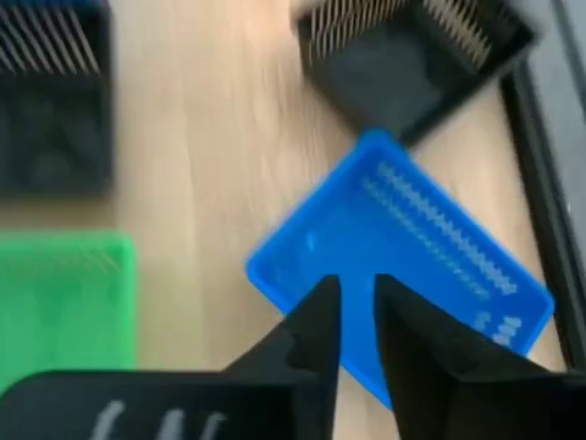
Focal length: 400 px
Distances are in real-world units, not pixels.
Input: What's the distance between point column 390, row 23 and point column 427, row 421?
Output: About 30.5 cm.
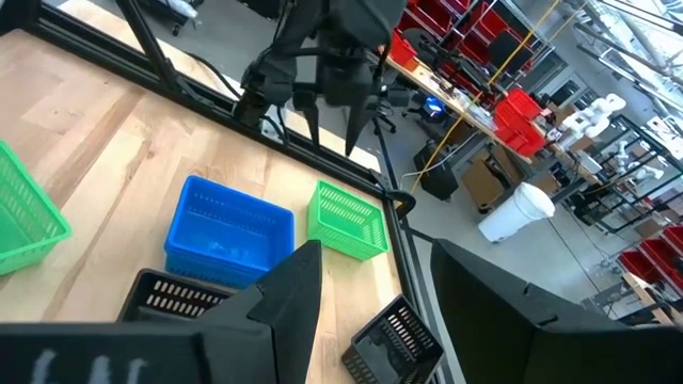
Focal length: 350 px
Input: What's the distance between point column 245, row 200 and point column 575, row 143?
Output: About 301.0 cm.
